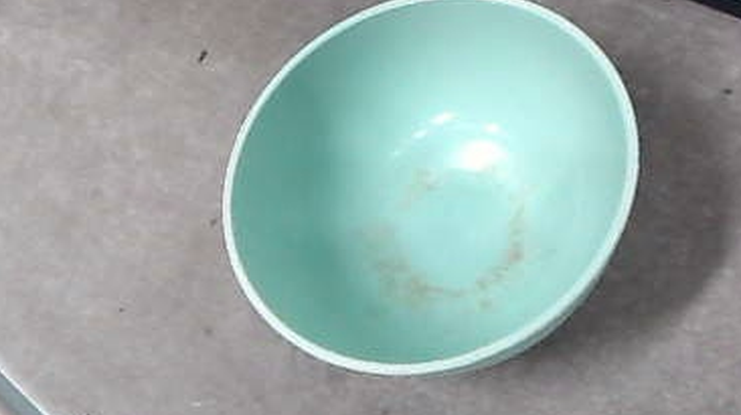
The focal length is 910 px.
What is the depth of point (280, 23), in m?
0.371
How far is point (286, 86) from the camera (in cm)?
29.2
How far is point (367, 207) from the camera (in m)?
0.319
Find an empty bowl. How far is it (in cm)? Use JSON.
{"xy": [432, 181], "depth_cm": 31.6}
